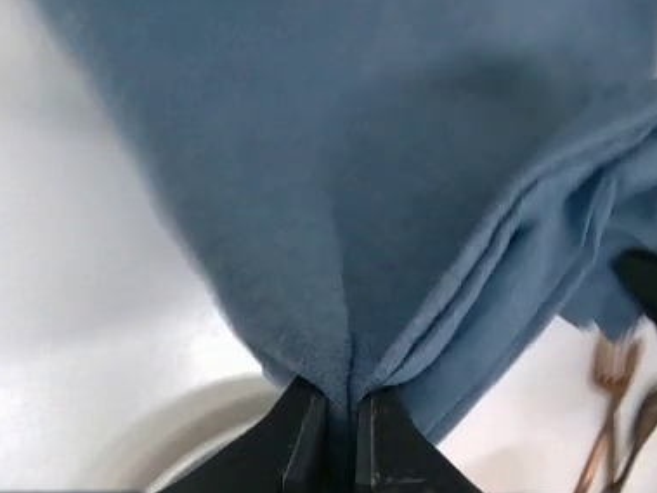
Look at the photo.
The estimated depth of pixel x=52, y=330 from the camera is 28.3 centimeters.
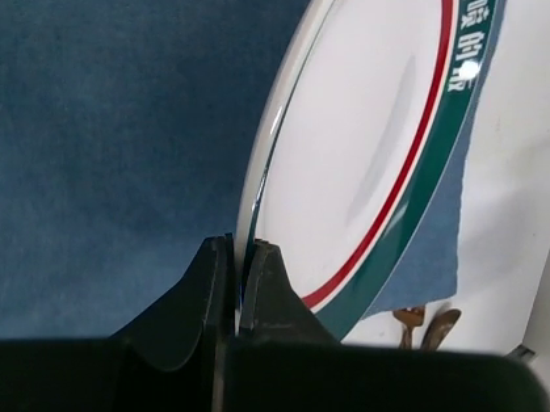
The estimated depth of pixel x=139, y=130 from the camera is 21.4 centimeters.
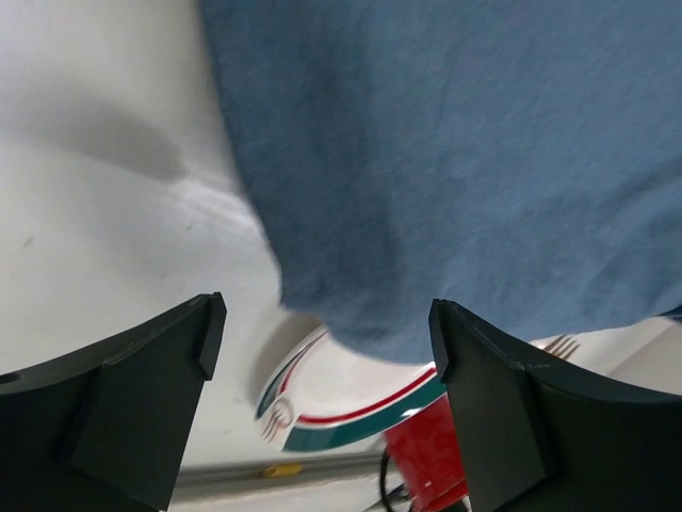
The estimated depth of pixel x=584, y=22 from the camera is 18.4 centimeters.
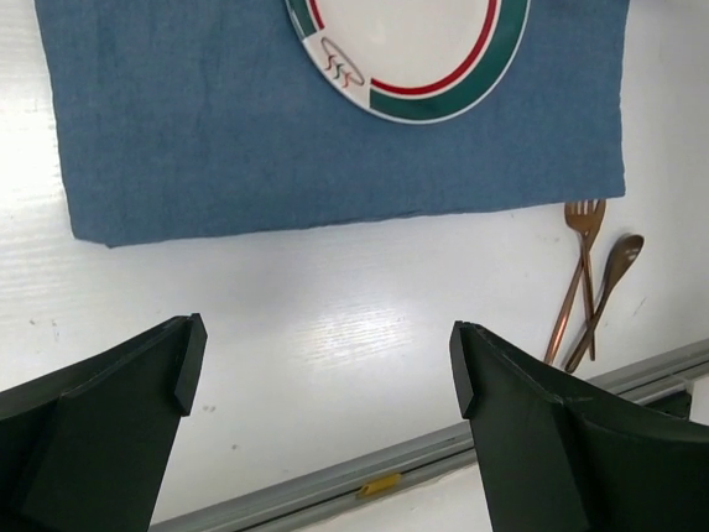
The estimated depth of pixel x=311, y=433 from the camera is 39.9 centimeters.
